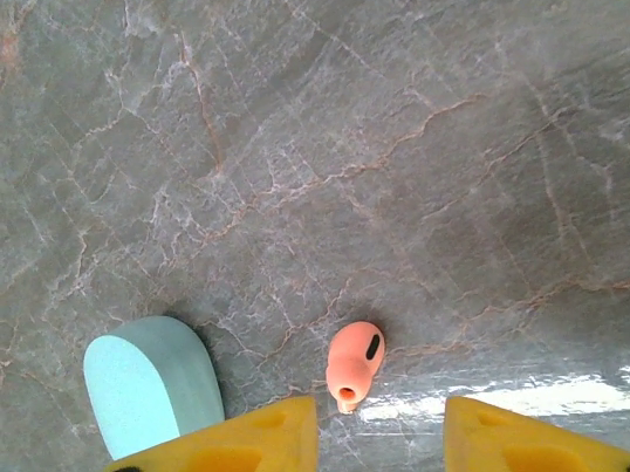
Would the teal case located at [152, 384] get closer to the centre if the camera's view shifted right?
no
In a right-to-left scan of the image, is the teal case located at [152, 384] met before or after the midpoint?
after
